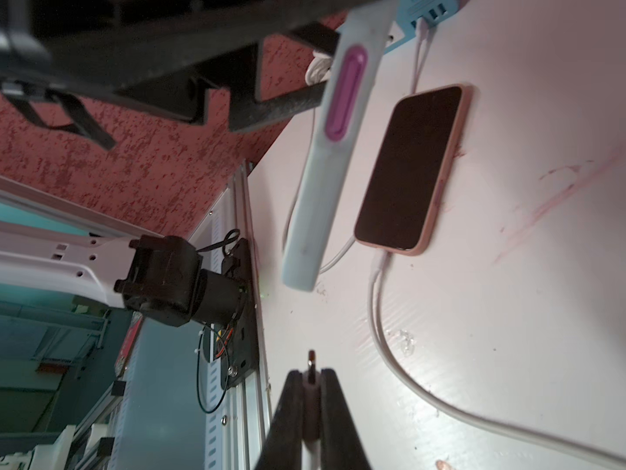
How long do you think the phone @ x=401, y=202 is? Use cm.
Around 14.8 centimeters
